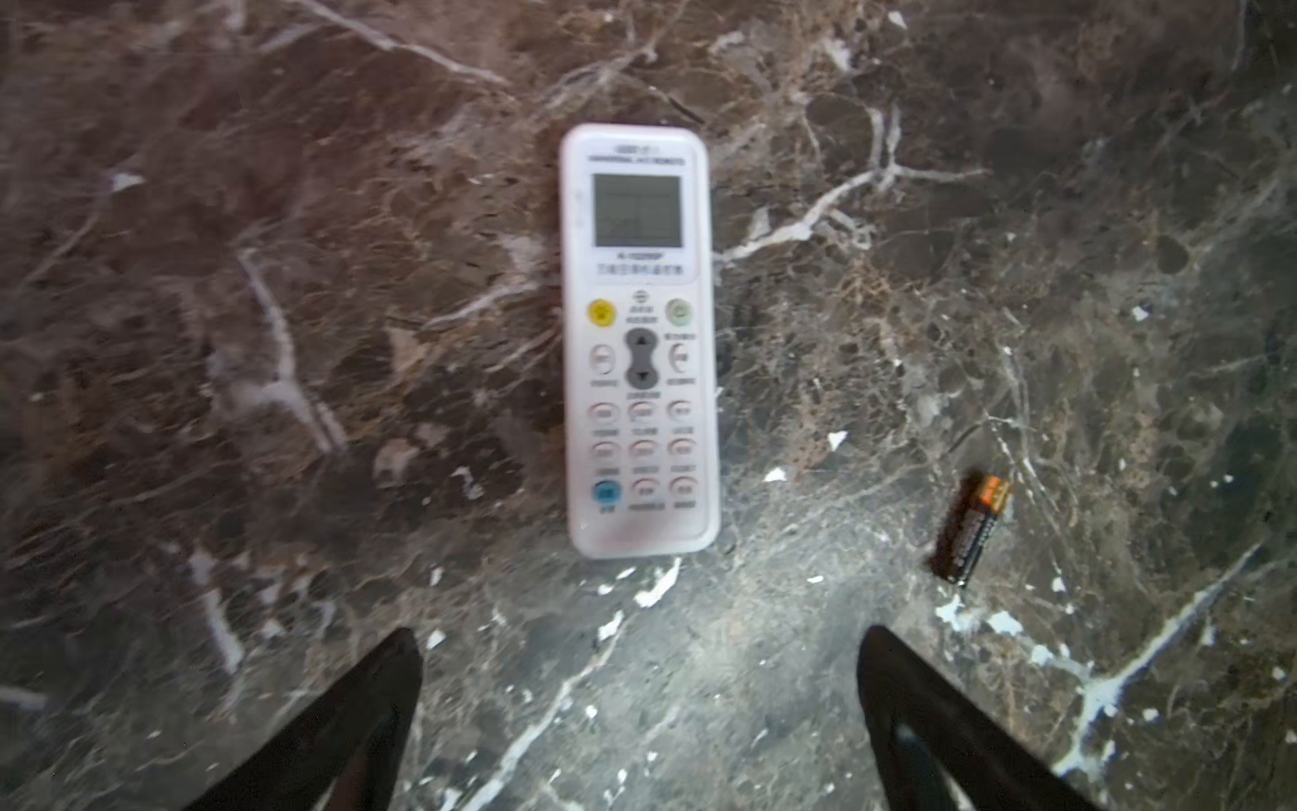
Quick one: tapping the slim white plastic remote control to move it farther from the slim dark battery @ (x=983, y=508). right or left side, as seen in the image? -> right
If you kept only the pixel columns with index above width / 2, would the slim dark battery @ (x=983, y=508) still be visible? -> yes
